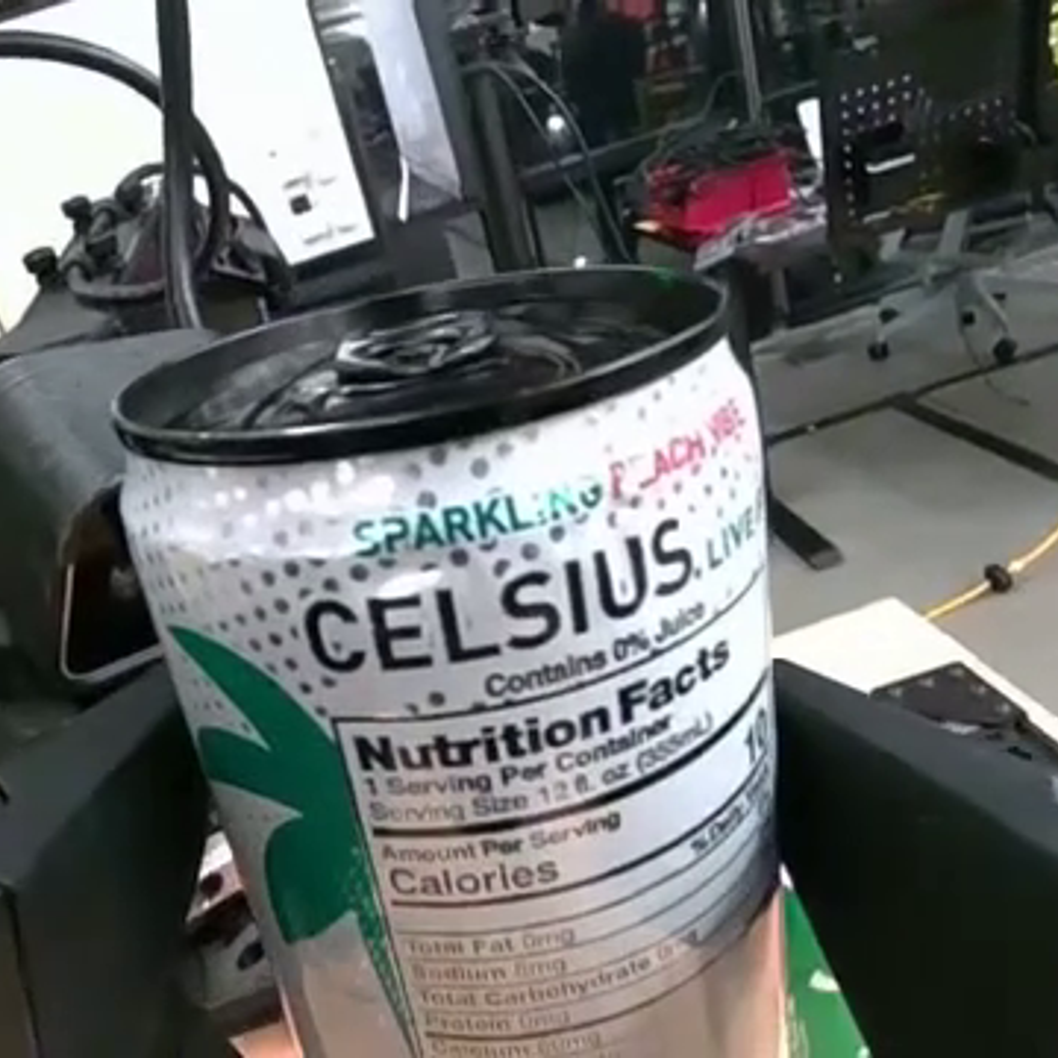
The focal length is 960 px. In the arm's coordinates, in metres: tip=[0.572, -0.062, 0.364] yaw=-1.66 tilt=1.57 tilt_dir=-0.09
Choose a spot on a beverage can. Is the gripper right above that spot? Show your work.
Beverage can: pixel (445, 509)
Where the gripper would land: (507, 690)
Error right in the image ≈ 0.001 m
Error up in the image ≈ -0.035 m, ignoring height (the point only appears above the landing spot because of the viewpoint)
Image right, in the arm's axes = (cos(yaw), sin(yaw)) = (cos(-1.66), sin(-1.66)) = (-0.089, -0.996)
Image up, in the arm's axes = (-sin(yaw), cos(yaw)) = (0.996, -0.089)
Move = error right × image right + error up × image up = 0.001 × (-0.089, -0.996) + (-0.035) × (0.996, -0.089) = (-0.035, 0.002) m
Target = tip + move = (0.572, -0.062) + (-0.035, 0.002) = (0.537, -0.060) m
Length of the move = √((-0.035)² + 0.002²) = 0.035 m
Lined up (within 0.02 m)? 0.035 ≥ 0.02, so no
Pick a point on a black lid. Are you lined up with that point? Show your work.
Black lid: pixel (427, 365)
Where the gripper would land: (507, 690)
Error right in the image ≈ 0.001 m
Error up in the image ≈ -0.016 m, ignoring height (the point only appears above the landing spot because of the viewpoint)
Image right, in the arm's axes = (cos(yaw), sin(yaw)) = (cos(-1.66), sin(-1.66)) = (-0.089, -0.996)
Image up, in the arm's axes = (-sin(yaw), cos(yaw)) = (0.996, -0.089)
Move = error right × image right + error up × image up = 0.001 × (-0.089, -0.996) + (-0.016) × (0.996, -0.089) = (-0.016, 0.000) m
Target = tip + move = (0.572, -0.062) + (-0.016, 0.000) = (0.556, -0.062) m
Length of the move = √((-0.016)² + 0.000²) = 0.016 m
Lined up (within 0.02 m)? 0.016 < 0.02, so yes
